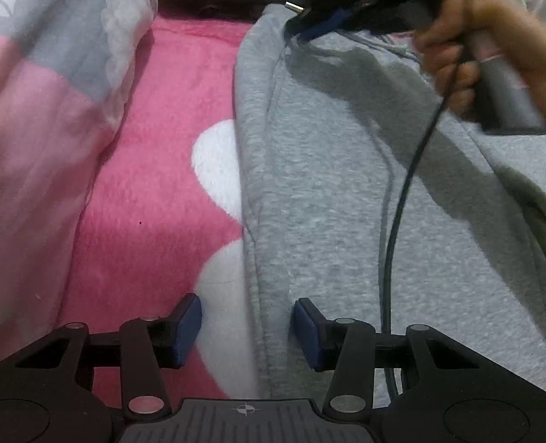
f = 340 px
Is point (233, 329) nearer the camera than point (27, 74), or is it the reverse? Return JSON.
Answer: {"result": "point (27, 74)"}
Is point (55, 374) nearer the camera than point (54, 239), or is it the reverse? Return JSON.
Answer: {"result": "point (55, 374)"}
Is point (209, 383) nearer the camera than point (303, 175), or is it the reverse? Return JSON.
Answer: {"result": "point (209, 383)"}
Work out how far point (54, 239) is from point (27, 74). [mm] Return JSON.
Answer: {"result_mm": 68}
How far away does point (425, 256) sit from the point where this was shot, in mm? Return JSON.
Answer: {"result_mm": 187}
If you measured straight from point (303, 175) to point (425, 256) with a ruler, what would you get, in mm? Return JSON.
Answer: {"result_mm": 85}
